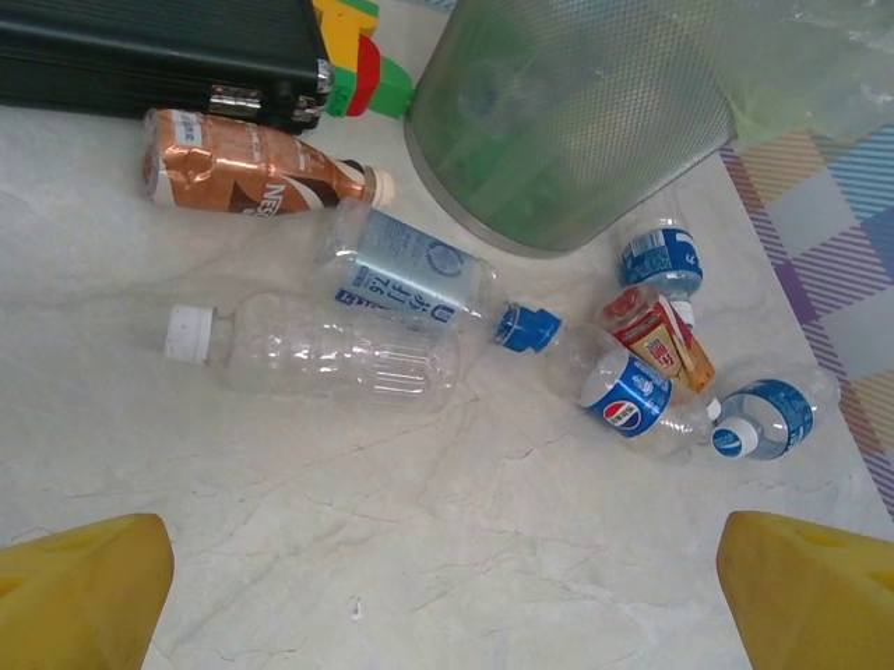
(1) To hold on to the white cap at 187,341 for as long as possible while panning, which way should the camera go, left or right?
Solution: Left.
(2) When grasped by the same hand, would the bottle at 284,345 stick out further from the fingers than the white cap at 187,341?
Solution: Yes.
